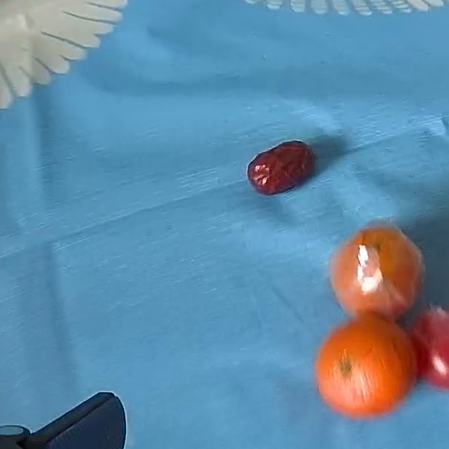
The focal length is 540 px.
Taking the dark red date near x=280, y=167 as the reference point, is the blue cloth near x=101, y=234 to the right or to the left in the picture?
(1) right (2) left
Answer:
2
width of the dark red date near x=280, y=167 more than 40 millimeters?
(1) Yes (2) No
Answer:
2
